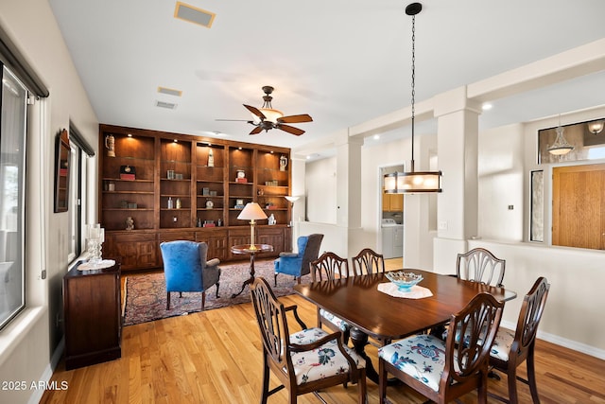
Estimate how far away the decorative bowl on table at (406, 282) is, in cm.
223.8
